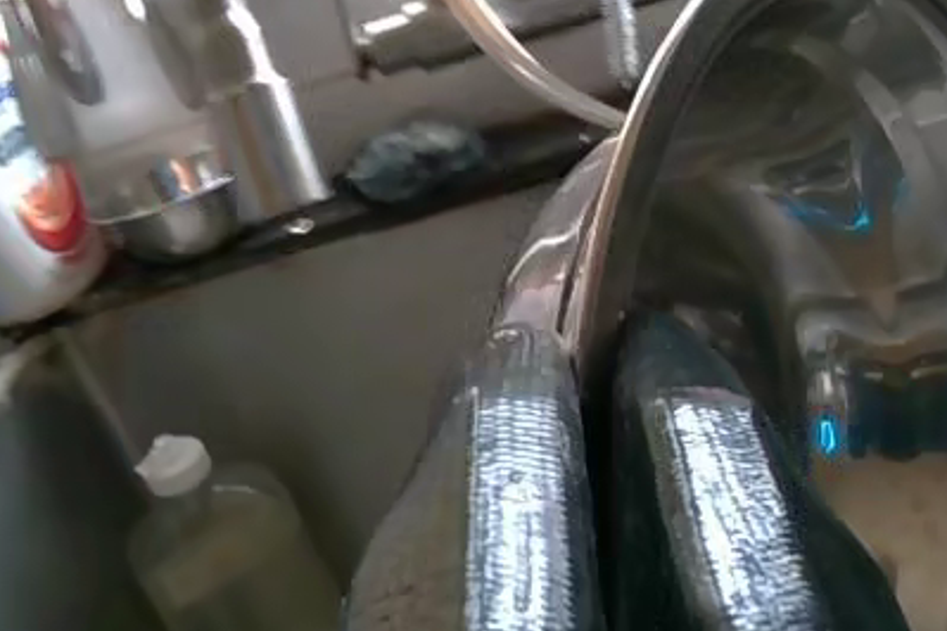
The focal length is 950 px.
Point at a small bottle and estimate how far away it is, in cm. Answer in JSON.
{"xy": [243, 589], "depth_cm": 45.3}
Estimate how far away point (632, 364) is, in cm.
8.3
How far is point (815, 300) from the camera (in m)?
0.179
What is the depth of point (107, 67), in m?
0.455
